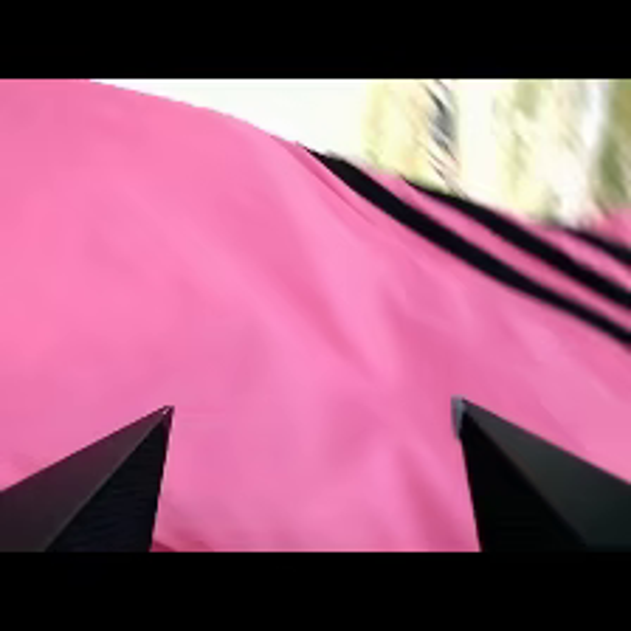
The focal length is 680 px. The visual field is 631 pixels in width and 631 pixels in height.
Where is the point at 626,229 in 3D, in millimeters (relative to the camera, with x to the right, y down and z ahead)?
(185, -54, 376)

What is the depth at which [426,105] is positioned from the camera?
1.167ft

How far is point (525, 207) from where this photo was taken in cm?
36.6

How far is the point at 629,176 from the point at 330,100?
0.566 feet

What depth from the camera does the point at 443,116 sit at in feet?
1.173

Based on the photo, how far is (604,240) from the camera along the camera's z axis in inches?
14.72

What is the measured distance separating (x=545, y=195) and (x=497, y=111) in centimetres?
5.3

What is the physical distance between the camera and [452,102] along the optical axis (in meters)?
0.358

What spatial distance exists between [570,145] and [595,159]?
0.66 inches

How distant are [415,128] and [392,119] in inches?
0.51

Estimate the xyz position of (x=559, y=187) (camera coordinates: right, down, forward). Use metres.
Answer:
(0.145, -0.076, 0.369)

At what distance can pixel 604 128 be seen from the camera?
37.2 centimetres

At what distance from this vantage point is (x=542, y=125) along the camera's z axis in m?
0.367

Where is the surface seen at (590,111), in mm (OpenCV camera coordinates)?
(162, -118, 371)

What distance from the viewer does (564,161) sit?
370mm

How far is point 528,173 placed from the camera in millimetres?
366
